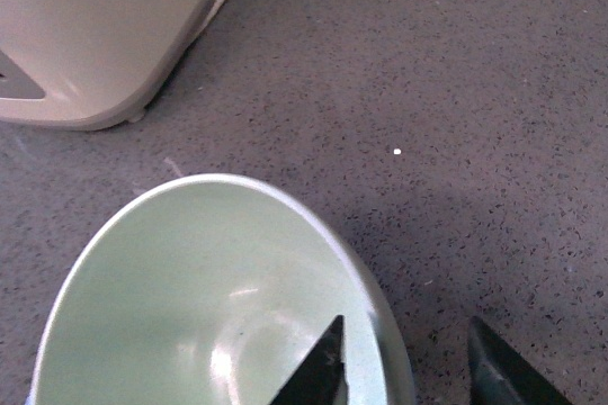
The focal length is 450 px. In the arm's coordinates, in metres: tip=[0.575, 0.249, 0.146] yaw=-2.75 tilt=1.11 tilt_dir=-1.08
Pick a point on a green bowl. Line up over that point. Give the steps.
Green bowl: at (191, 306)
Where the gripper would land: (396, 329)
Error right in the picture ≈ -0.087 m
Error up in the picture ≈ 0.033 m
Picture right, in the arm's axes = (cos(yaw), sin(yaw)) = (cos(-2.75), sin(-2.75)) = (-0.924, -0.382)
Picture up, in the arm's axes = (-sin(yaw), cos(yaw)) = (0.382, -0.924)
Move = error right × picture right + error up × picture up = -0.087 × (-0.924, -0.382) + 0.033 × (0.382, -0.924) = (0.093, 0.003) m
New position = tip + move = (0.575, 0.249) + (0.093, 0.003) = (0.668, 0.252) m
Distance to move = √(0.093² + 0.003²) = 0.093 m
Lined up to begin with (within 0.02 m)? 0.093 ≥ 0.02, so no
